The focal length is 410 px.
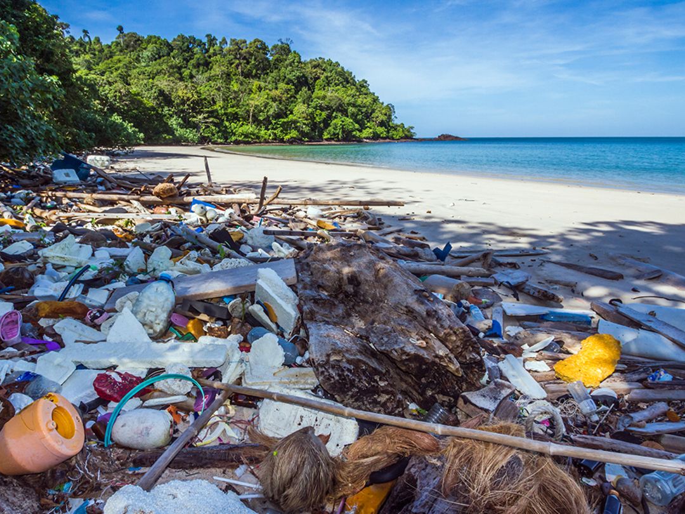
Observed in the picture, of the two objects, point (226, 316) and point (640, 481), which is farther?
point (226, 316)

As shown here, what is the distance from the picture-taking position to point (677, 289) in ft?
17.1

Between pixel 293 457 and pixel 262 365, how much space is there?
1.06 metres

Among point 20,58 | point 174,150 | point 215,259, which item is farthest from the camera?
point 174,150

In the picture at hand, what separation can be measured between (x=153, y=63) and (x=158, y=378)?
3481 inches

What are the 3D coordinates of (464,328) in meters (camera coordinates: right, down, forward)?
(0.91, 0.53, 3.09)

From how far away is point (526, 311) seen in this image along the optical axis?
4.36 meters

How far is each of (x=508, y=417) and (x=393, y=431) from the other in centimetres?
85

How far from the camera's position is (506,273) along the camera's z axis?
5703 millimetres

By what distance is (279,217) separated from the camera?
8.26m

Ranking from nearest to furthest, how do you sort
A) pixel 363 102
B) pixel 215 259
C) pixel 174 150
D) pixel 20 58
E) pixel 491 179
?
pixel 215 259 → pixel 20 58 → pixel 491 179 → pixel 174 150 → pixel 363 102

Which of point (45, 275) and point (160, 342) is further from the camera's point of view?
point (45, 275)

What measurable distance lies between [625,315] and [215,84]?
219ft

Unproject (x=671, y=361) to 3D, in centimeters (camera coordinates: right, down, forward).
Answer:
(276, 87, 350)

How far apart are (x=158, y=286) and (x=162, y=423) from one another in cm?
148

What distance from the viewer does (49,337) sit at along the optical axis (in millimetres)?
3340

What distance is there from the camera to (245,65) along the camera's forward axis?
3107 inches

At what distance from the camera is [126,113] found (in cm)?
3789

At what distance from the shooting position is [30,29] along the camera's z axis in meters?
14.6

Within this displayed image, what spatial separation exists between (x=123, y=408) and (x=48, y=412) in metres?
0.60

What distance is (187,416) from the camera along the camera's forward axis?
2660 mm

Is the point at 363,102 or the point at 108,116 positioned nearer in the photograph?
the point at 108,116

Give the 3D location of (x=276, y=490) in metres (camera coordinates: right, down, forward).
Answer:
(-0.32, 1.14, 2.02)
